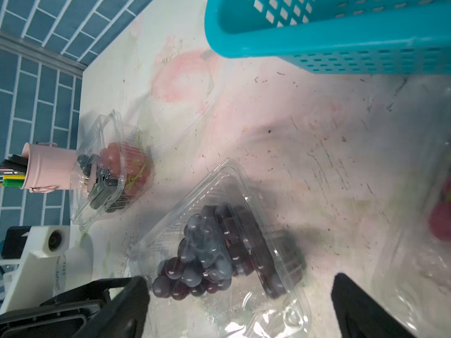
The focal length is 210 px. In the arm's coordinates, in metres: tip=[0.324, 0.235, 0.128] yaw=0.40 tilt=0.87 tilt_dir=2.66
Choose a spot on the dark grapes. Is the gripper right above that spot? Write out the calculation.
Dark grapes: at (208, 249)
Spot straight below the gripper: (313, 243)
Gap right in the picture ≈ -0.078 m
Gap up in the picture ≈ -0.005 m
Picture right, in the arm's axes = (cos(yaw), sin(yaw)) = (cos(0.40), sin(0.40)) = (0.921, 0.389)
Picture up, in the arm's axes = (-sin(yaw), cos(yaw)) = (-0.389, 0.921)
Move = gap right × picture right + gap up × picture up = -0.078 × (0.921, 0.389) + (-0.005) × (-0.389, 0.921) = (-0.070, -0.035) m
Goal = tip + move = (0.324, 0.235) + (-0.070, -0.035) = (0.254, 0.200) m
Distance to move = √((-0.070)² + (-0.035)²) = 0.078 m
Lined up (within 0.02 m)? 0.078 ≥ 0.02, so no
